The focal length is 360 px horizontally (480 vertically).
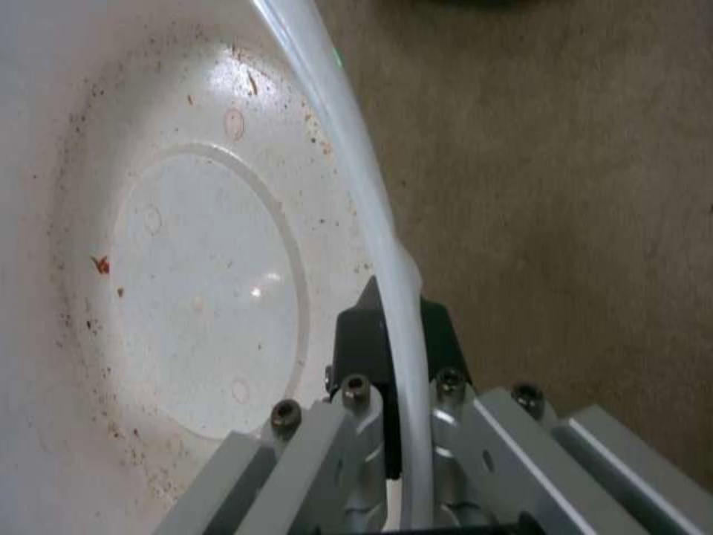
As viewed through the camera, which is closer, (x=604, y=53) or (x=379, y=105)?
(x=604, y=53)

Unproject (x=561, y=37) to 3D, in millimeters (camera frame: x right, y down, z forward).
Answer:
(367, -309, 641)

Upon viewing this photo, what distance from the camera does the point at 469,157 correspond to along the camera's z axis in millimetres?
736

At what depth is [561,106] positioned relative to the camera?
0.658 meters

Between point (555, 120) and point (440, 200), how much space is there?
0.237 metres

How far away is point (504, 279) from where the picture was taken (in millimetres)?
745

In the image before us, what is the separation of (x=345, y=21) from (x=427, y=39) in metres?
0.188

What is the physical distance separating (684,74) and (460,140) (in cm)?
35.8

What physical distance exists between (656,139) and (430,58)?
1.349 ft

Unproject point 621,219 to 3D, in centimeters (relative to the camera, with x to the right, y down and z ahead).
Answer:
(47.7, -6.6, 64.7)

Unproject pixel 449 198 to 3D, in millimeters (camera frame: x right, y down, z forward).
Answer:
(198, -111, 767)

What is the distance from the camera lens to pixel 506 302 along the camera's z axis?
751 mm

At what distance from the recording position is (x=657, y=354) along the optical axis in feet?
2.151

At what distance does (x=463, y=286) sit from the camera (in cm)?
78.3

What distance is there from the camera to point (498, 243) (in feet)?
2.423

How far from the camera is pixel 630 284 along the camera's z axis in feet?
2.154

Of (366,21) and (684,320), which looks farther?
(366,21)

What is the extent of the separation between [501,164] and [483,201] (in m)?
0.064

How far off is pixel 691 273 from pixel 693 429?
21.9 centimetres

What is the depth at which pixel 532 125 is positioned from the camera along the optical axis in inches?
26.82

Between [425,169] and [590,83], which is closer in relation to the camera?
[590,83]
